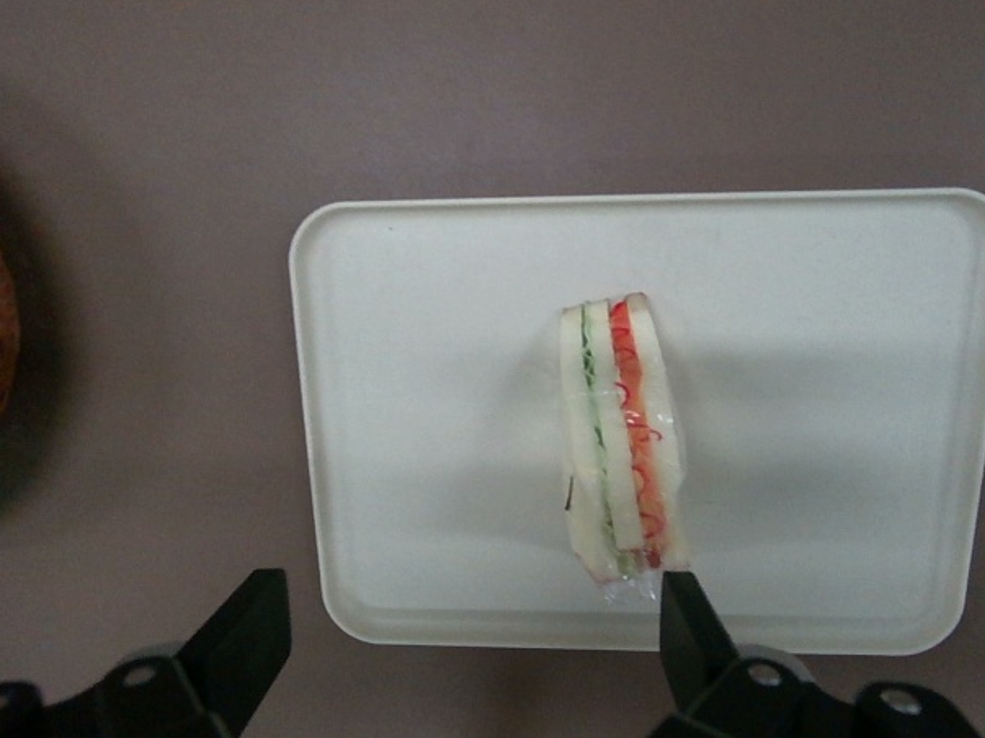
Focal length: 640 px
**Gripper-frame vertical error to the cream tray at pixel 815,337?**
Up: 4.3 centimeters

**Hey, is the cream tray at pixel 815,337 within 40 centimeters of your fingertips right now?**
Yes

